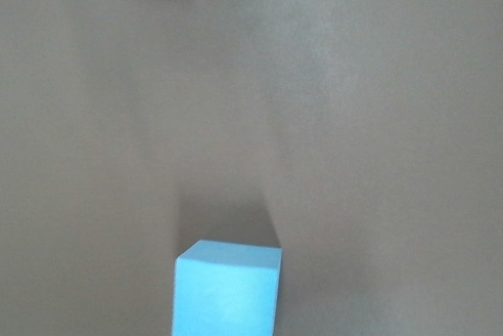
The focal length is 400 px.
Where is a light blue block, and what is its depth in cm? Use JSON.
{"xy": [226, 282], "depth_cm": 23.2}
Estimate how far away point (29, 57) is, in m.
0.287
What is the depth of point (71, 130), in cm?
29.2
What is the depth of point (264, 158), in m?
0.277
